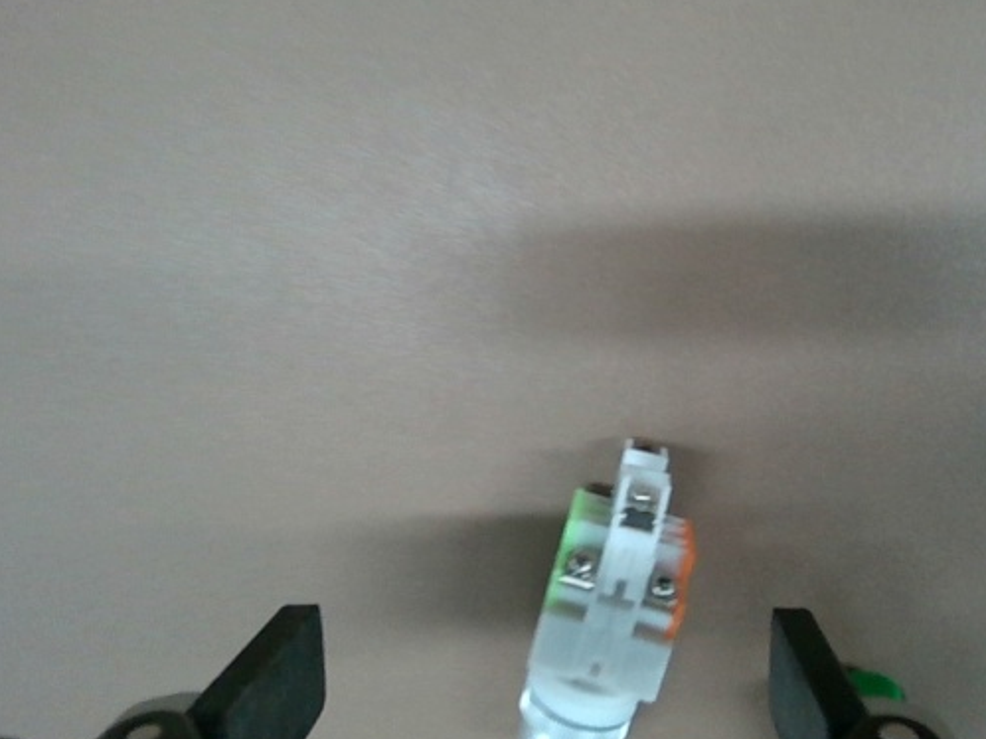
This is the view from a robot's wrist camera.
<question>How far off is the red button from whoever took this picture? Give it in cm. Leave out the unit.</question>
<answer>17.0</answer>
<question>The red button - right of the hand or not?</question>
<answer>yes</answer>
